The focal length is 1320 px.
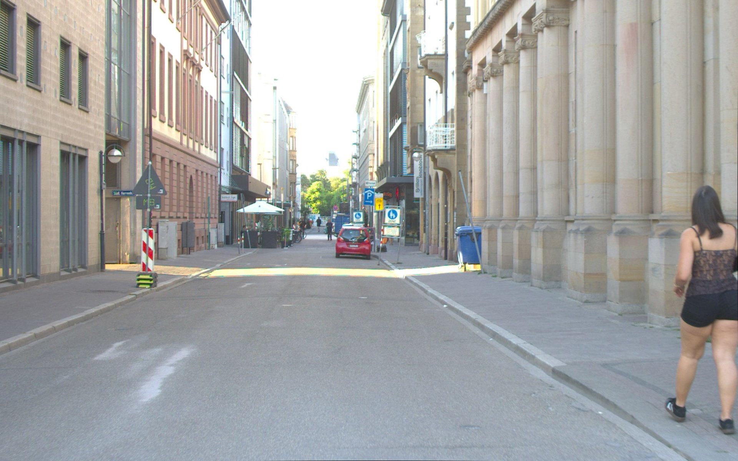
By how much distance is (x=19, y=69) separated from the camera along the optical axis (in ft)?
88.5

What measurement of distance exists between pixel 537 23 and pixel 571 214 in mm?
5908

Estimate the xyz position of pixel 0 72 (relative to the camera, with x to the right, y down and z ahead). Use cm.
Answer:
(-714, -297, 2568)

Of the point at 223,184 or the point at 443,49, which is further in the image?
the point at 223,184

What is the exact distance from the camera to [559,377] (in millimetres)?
12648

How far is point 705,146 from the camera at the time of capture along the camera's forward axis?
1778 centimetres

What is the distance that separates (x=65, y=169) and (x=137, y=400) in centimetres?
2166

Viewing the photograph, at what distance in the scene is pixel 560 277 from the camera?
27.9 m

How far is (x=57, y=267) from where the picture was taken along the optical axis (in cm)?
3065

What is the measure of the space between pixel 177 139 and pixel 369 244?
11.1 m

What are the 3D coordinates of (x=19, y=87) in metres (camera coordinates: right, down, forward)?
(-7.17, -2.86, 27.24)

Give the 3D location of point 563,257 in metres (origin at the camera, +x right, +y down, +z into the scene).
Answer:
(4.16, 0.66, 27.85)

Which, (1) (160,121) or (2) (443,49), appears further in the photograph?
(2) (443,49)

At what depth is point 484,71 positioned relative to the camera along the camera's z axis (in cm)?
4743

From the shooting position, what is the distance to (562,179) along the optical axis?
2804 centimetres

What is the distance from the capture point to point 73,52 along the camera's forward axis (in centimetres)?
3264

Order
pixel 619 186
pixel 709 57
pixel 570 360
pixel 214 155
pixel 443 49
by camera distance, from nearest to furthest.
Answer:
1. pixel 570 360
2. pixel 709 57
3. pixel 619 186
4. pixel 443 49
5. pixel 214 155

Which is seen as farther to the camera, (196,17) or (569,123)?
(196,17)

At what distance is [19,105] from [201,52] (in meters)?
33.9

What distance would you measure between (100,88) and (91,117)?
5.78ft

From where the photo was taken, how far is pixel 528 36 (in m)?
32.2

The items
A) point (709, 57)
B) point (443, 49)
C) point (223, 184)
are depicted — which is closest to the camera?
point (709, 57)

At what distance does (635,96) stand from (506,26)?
16.8 meters
